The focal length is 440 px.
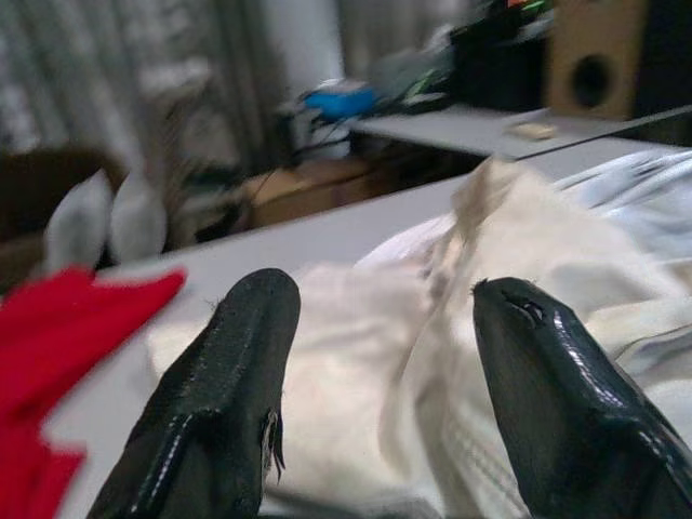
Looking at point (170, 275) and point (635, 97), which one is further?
point (635, 97)

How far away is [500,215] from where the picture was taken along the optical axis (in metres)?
0.32

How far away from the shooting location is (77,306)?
1.395 ft

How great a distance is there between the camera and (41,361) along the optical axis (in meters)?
0.35

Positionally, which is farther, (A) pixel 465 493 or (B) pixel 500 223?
(B) pixel 500 223

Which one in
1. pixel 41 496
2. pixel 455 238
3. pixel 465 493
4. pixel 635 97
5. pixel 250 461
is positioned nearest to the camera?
pixel 250 461

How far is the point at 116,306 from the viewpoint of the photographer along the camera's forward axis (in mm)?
434

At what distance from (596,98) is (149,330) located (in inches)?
38.48

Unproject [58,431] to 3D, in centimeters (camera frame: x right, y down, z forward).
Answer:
(-20.6, 12.1, 31.5)

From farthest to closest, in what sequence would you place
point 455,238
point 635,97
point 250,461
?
point 635,97 → point 455,238 → point 250,461

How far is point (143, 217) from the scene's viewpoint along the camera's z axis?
3.497 feet

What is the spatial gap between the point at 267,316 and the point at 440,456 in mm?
159

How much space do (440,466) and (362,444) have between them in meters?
0.06

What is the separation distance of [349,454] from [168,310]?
290 mm

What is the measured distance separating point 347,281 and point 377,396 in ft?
0.40

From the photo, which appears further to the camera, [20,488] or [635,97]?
[635,97]

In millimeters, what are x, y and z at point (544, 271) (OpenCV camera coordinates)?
(112, 6, 248)

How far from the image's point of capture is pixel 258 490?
73 millimetres

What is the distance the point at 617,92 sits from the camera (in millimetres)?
887

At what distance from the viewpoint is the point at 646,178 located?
0.33 m

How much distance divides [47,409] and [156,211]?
0.83 metres

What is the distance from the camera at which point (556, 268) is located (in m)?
0.25

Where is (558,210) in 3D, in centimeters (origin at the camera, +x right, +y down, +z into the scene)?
(15.2, -3.7, 31.4)
